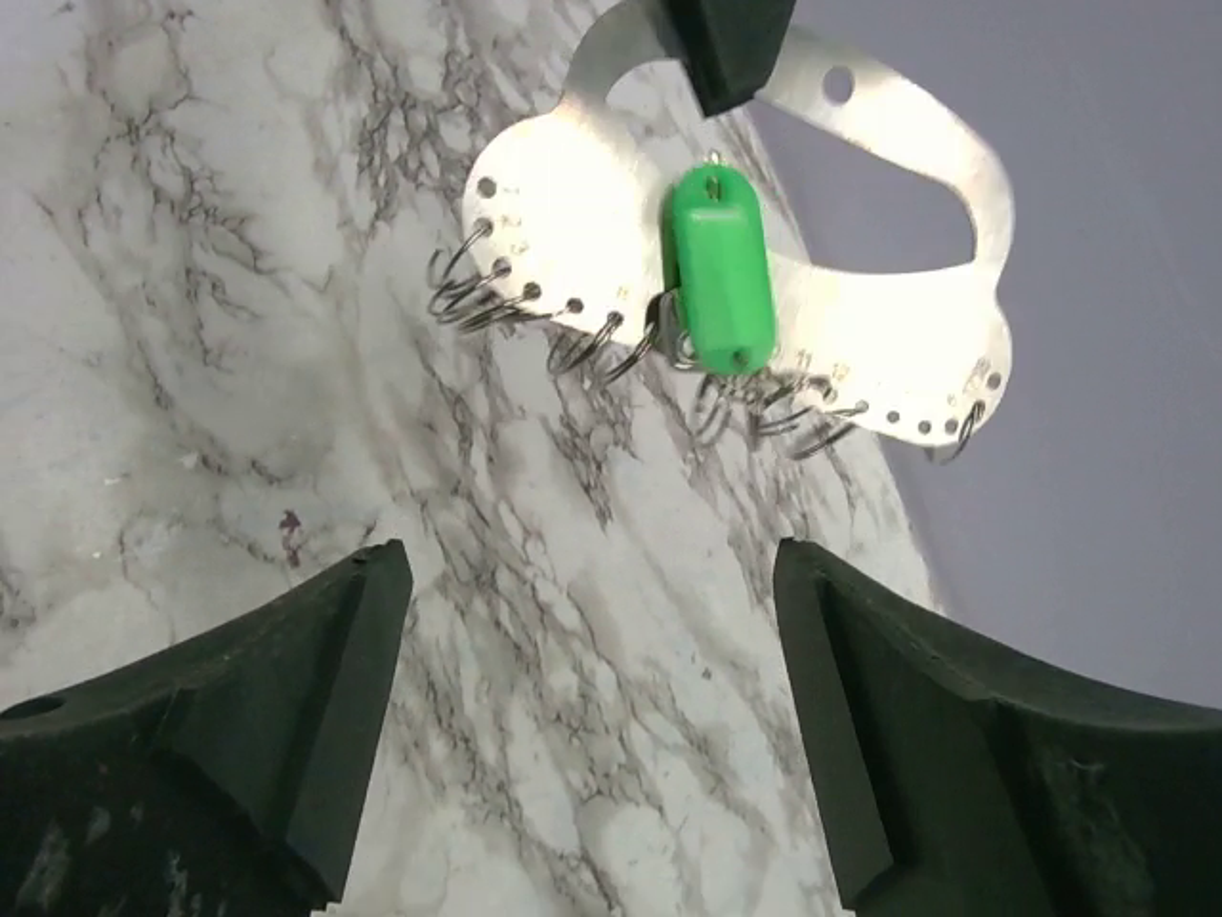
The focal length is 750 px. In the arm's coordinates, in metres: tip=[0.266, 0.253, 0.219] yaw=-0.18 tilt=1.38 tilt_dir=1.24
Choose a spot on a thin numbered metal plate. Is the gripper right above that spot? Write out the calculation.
Thin numbered metal plate: at (909, 348)
Going straight down, the gripper lands at: (286, 698)
Offset right in the picture ≈ 0.080 m
Offset up in the picture ≈ 0.065 m
Picture right, in the arm's axes = (cos(yaw), sin(yaw)) = (cos(-0.18), sin(-0.18)) = (0.984, -0.179)
Picture up, in the arm's axes = (-sin(yaw), cos(yaw)) = (0.179, 0.984)
Move = offset right × picture right + offset up × picture up = 0.080 × (0.984, -0.179) + 0.065 × (0.179, 0.984) = (0.090, 0.050) m
New position = tip + move = (0.266, 0.253) + (0.090, 0.050) = (0.356, 0.303) m
Length of the move = √(0.090² + 0.050²) = 0.103 m
Lined up (within 0.02 m)? 0.103 ≥ 0.02, so no
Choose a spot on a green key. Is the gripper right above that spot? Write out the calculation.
Green key: at (711, 220)
Going straight down, the gripper lands at: (286, 698)
Offset right in the picture ≈ 0.014 m
Offset up in the picture ≈ 0.076 m
Picture right, in the arm's axes = (cos(yaw), sin(yaw)) = (cos(-0.18), sin(-0.18)) = (0.984, -0.179)
Picture up, in the arm's axes = (-sin(yaw), cos(yaw)) = (0.179, 0.984)
Move = offset right × picture right + offset up × picture up = 0.014 × (0.984, -0.179) + 0.076 × (0.179, 0.984) = (0.027, 0.072) m
New position = tip + move = (0.266, 0.253) + (0.027, 0.072) = (0.293, 0.325) m
Length of the move = √(0.027² + 0.072²) = 0.077 m
Lined up (within 0.02 m)? 0.077 ≥ 0.02, so no
